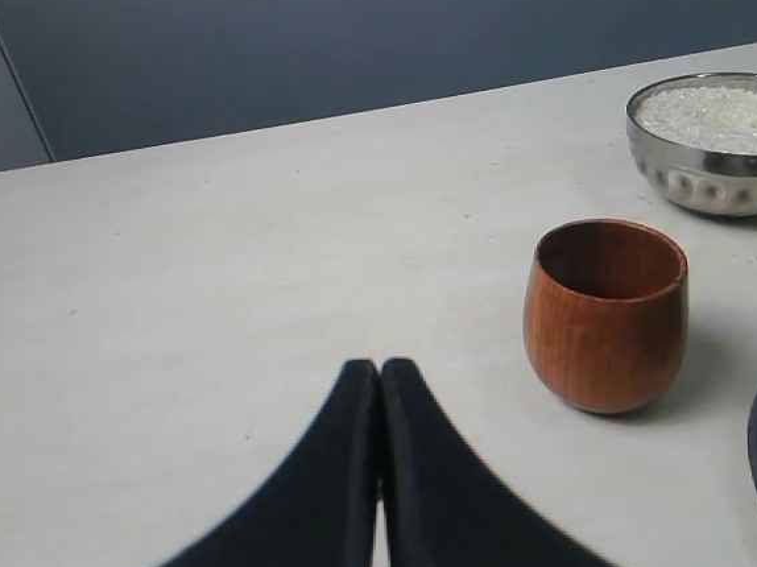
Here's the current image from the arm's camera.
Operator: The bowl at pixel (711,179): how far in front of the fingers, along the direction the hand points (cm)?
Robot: 29.4 cm forward.
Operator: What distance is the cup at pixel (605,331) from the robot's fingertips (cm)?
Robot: That's about 19.2 cm.
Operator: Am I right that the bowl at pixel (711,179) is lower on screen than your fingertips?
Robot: Nope.
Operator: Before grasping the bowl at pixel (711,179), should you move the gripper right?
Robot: Yep.
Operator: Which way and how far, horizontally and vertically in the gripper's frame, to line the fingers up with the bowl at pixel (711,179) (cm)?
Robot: The gripper should go 21.0 cm right and 3.9 cm down.
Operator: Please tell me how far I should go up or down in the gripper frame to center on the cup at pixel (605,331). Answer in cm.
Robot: The up/down offset of the cup at pixel (605,331) from the tool axis, in the end effector's frame, is 6.6 cm down.
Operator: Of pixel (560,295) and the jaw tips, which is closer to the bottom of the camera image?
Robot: The jaw tips are closer to the bottom edge than pixel (560,295).
